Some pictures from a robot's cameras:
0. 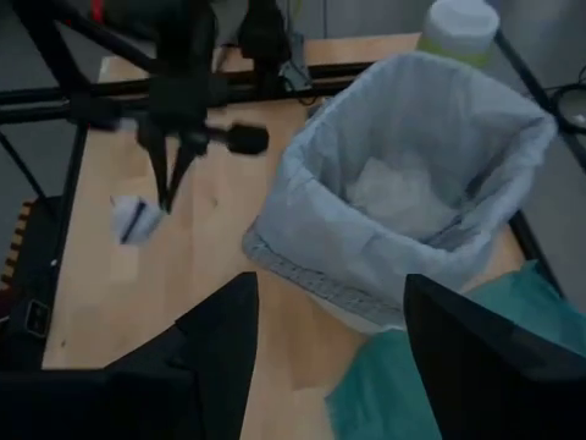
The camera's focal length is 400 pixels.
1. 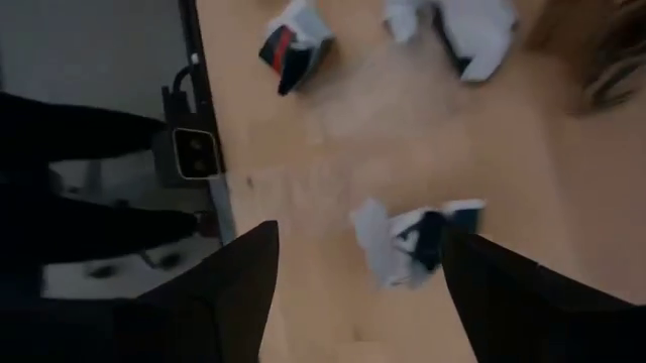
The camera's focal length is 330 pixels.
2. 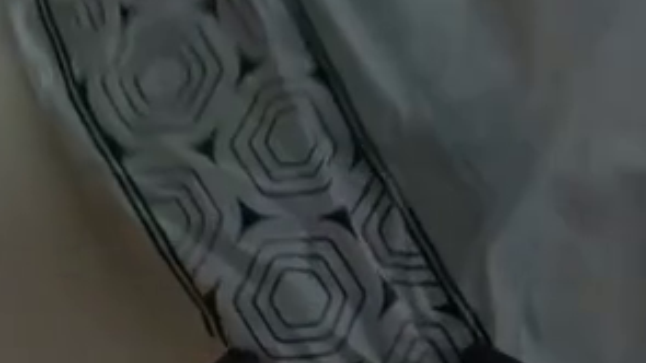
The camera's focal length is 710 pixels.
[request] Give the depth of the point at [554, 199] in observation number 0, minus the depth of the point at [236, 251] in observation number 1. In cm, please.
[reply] 146.7 cm.
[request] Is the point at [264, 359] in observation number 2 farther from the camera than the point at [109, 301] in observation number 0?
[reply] No.
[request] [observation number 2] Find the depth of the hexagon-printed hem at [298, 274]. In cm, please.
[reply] 10.8 cm.
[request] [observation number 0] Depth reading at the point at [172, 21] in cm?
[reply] 34.8 cm.
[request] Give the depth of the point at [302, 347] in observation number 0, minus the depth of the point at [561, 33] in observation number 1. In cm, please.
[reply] 34.5 cm.
